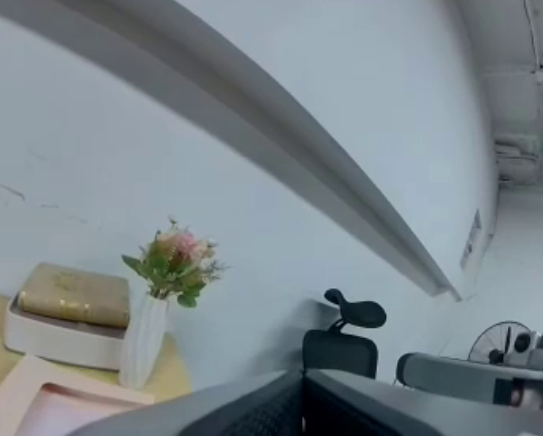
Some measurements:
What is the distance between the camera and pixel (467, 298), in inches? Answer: 83.3
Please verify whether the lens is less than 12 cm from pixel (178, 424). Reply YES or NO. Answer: YES
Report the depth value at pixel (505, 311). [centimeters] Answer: 175.5
